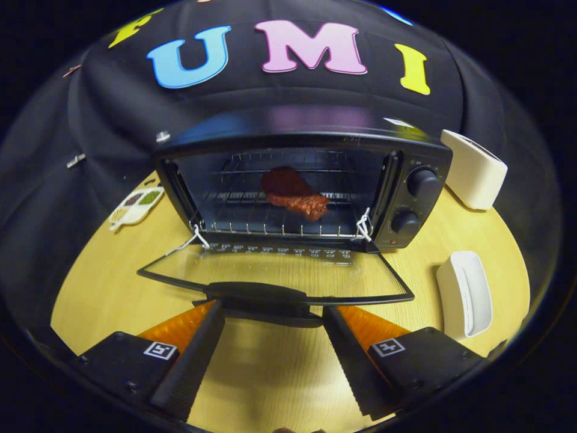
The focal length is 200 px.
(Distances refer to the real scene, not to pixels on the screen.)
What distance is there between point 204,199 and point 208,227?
50 mm

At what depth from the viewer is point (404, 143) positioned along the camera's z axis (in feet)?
0.512

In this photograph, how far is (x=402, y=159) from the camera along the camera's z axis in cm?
16.8

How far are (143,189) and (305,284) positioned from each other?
557 millimetres

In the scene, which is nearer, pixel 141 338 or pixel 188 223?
pixel 141 338

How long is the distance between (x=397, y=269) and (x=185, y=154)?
12.90 inches

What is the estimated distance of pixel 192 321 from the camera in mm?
98

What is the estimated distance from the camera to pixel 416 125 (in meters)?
0.584

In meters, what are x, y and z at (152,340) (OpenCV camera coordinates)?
(-0.072, 0.077, 0.066)

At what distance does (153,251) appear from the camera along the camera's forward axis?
1.005 ft

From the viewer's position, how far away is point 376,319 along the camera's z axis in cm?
10.3

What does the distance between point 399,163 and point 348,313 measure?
16.5 cm

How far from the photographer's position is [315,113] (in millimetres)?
237

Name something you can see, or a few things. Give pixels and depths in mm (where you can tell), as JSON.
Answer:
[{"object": "wire rack", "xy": [272, 228]}, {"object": "black toaster oven", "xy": [302, 186], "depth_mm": 263}, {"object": "wooden table", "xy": [265, 373]}, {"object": "white rounded container", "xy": [465, 293]}, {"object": "white box-shaped appliance", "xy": [475, 169]}, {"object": "dark door handle", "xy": [256, 294]}]

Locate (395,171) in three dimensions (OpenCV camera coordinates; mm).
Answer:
(114, -55, 182)

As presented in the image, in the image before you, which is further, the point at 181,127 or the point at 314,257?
the point at 181,127

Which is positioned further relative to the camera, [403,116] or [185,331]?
[403,116]

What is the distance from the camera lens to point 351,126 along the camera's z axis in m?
0.177
